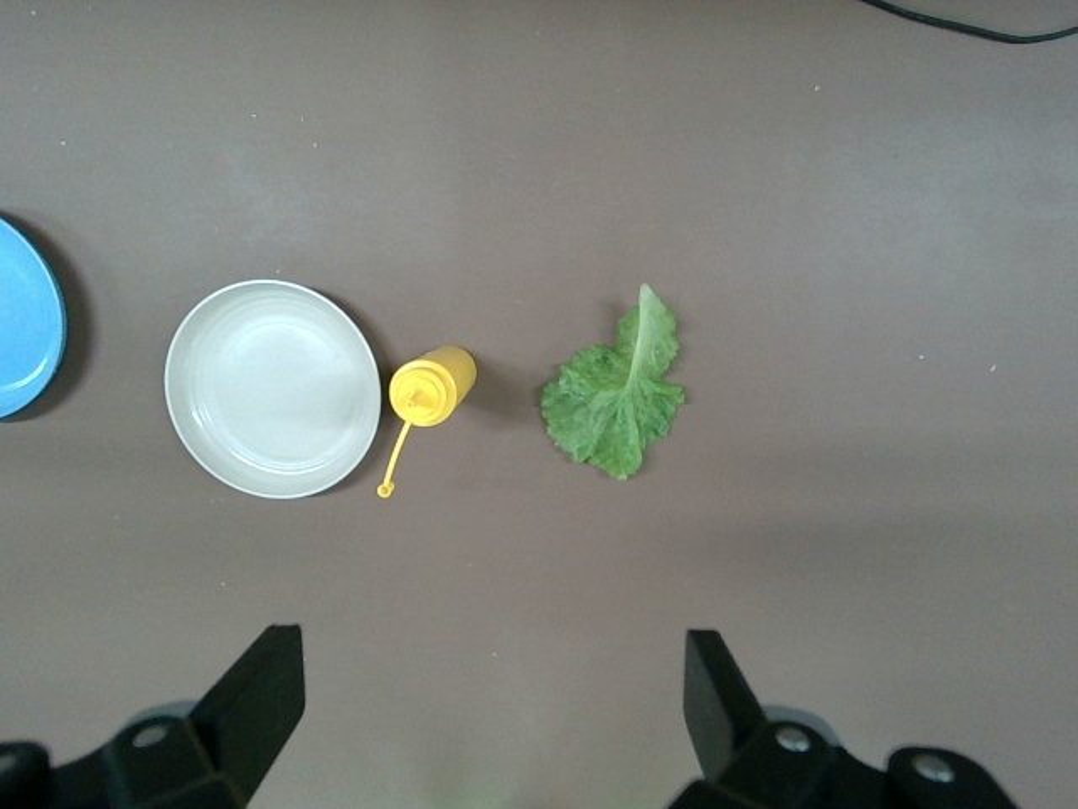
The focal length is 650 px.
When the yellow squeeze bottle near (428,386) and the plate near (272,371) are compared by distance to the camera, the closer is the yellow squeeze bottle.
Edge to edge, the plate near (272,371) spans 0.199 m.
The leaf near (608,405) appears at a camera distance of 0.578 m.
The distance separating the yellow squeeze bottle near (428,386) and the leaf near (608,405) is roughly 0.190 m.
